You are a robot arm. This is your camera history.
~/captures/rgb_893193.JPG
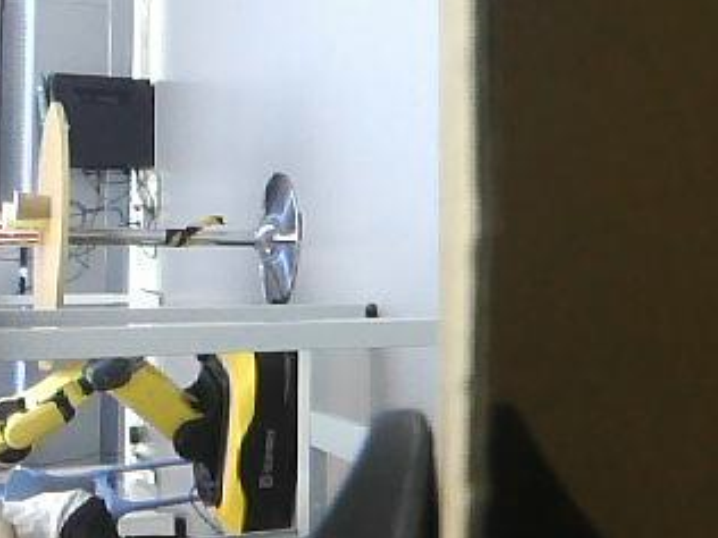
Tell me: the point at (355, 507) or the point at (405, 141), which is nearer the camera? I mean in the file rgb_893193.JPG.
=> point at (355, 507)
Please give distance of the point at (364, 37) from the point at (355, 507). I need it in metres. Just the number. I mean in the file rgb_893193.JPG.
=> 3.20
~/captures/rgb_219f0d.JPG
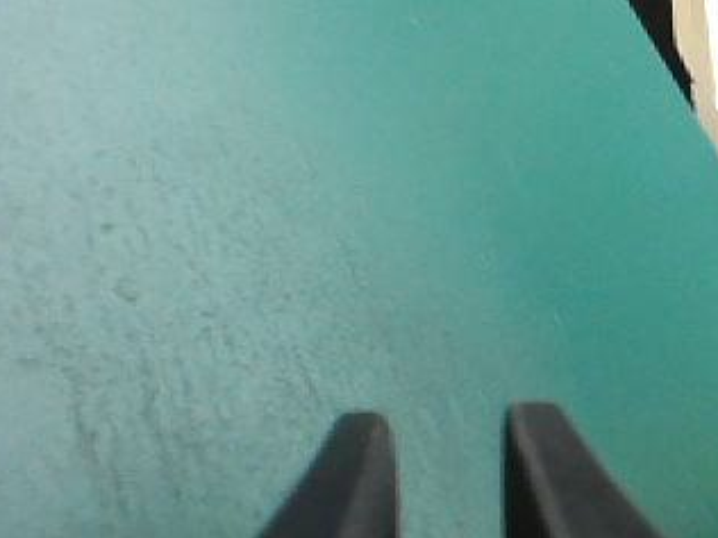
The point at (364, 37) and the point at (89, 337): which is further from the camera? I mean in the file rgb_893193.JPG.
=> point at (364, 37)
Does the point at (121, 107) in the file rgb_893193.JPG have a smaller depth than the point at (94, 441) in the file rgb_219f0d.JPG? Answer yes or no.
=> no
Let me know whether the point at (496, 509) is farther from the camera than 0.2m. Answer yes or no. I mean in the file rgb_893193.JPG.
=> no
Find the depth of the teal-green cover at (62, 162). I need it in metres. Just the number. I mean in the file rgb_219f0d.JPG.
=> 0.40
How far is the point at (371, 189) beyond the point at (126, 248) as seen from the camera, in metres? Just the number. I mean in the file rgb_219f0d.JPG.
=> 0.12
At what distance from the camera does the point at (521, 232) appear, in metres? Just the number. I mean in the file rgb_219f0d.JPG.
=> 0.60
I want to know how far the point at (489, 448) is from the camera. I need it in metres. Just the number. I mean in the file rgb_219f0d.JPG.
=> 0.49
